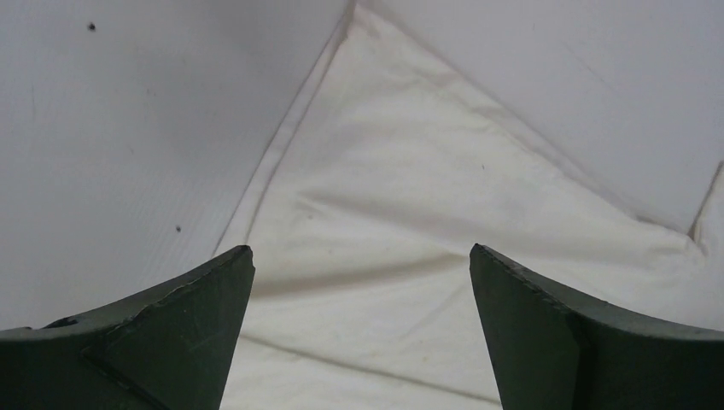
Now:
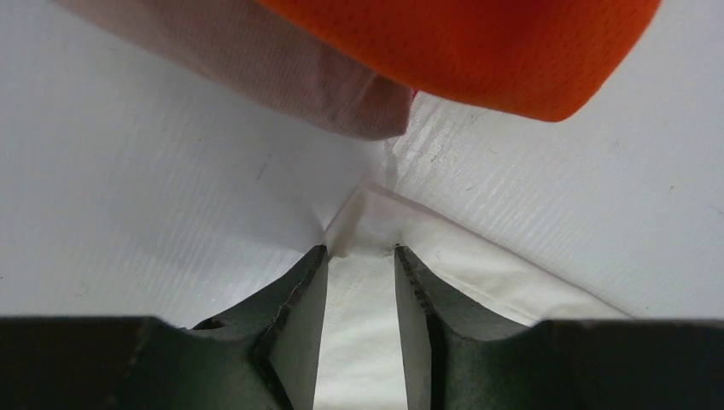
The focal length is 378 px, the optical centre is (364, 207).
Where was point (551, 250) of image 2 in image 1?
[475, 69]
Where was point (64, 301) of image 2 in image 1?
[171, 73]
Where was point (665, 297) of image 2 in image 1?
[558, 119]
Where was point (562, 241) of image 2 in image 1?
[480, 62]
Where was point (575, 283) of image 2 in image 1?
[495, 98]
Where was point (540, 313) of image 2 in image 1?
[475, 121]
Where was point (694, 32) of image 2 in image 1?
out of view
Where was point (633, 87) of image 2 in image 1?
out of view
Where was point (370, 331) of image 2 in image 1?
[363, 123]
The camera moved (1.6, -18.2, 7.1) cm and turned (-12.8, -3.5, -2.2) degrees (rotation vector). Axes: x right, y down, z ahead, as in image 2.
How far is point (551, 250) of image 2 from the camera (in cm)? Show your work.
Same point in image 1: (475, 69)
Lens distortion: small
Corrected for the turn = (475, 69) rotated by (12.8, 3.5, 2.2) degrees = (523, -36)
Disparity in y = -36 − 250 = -286 px
Pixels from centre = -36 − 207 = -243 px
Depth = (focal length × move down − pixels from centre × move ahead) ÷ disparity = (378 × (-18.2) − (-243) × 7.1) ÷ (-286) = (-6879.6 − (-1725.3)) ÷ (-286) = -5154.3 ÷ (-286) = 18.0 cm
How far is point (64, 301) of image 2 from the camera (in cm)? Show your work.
Same point in image 1: (171, 73)
Lens distortion: small
Corrected for the turn = (171, 73) rotated by (12.8, 3.5, 2.2) degrees = (187, -34)
Disparity in y = -34 − 301 = -335 px
Pixels from centre = -34 − 207 = -241 px
Depth = (focal length × move down − pixels from centre × move ahead) ÷ disparity = (378 × (-18.2) − (-241) × 7.1) ÷ (-335) = (-6879.6 − (-1711.1)) ÷ (-335) = -5168.5 ÷ (-335) = 15.4 cm
